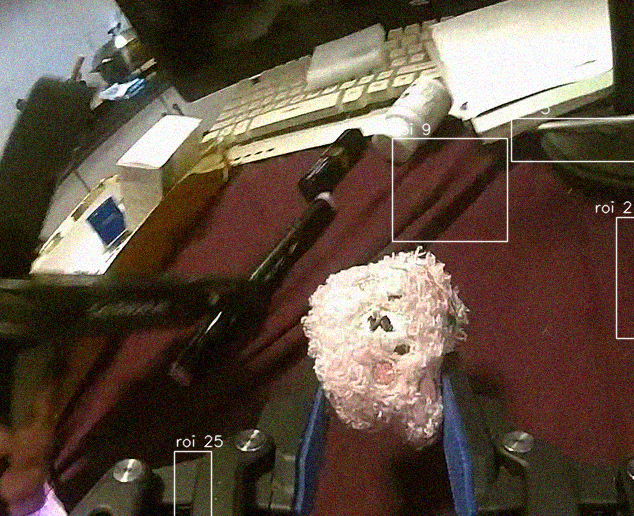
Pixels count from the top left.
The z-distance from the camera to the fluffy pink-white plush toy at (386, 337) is 103 mm.
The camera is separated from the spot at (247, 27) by 434 mm.
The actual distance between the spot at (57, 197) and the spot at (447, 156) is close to 1085 mm.
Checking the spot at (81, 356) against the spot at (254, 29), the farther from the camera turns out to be the spot at (254, 29).
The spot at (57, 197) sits 979 mm from the camera.
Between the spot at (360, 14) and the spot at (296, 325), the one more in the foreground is the spot at (296, 325).
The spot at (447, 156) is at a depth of 257 mm.
